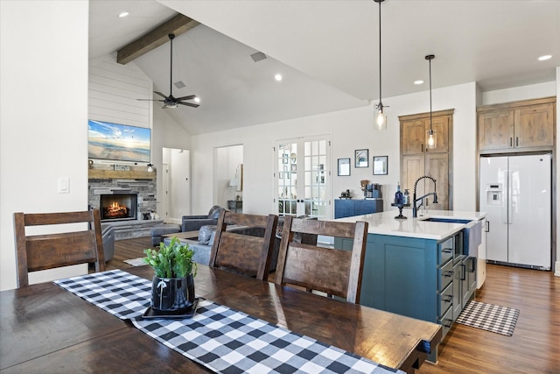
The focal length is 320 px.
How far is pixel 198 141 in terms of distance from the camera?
10.2m

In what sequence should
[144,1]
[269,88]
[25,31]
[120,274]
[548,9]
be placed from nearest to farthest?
[120,274], [25,31], [548,9], [144,1], [269,88]

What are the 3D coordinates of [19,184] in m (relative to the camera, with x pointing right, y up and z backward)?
(-1.68, 0.02, -2.09)

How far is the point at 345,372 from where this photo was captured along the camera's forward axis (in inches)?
28.6

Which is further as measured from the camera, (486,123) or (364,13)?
(486,123)

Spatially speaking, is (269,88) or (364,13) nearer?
(364,13)

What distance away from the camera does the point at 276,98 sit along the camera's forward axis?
732 cm

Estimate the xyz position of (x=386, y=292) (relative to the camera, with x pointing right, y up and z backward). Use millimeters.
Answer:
(817, -807, -2488)

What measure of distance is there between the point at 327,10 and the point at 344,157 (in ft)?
13.2

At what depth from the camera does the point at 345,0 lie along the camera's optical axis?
2.92 metres

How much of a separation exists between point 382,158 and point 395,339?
5.73m

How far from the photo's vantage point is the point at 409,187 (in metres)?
5.90

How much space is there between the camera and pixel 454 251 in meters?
2.70

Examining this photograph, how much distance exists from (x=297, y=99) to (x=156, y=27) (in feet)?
10.5

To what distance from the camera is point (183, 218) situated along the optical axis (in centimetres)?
686

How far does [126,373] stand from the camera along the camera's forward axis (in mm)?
734

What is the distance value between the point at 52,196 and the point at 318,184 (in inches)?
223

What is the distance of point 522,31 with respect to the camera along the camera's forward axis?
3.47 meters

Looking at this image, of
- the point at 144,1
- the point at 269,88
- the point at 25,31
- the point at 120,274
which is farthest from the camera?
the point at 269,88

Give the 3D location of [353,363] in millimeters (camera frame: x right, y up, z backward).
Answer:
(173, -417, -768)

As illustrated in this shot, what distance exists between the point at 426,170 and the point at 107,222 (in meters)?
7.03

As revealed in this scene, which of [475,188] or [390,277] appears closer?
[390,277]

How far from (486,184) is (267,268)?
4.98 m
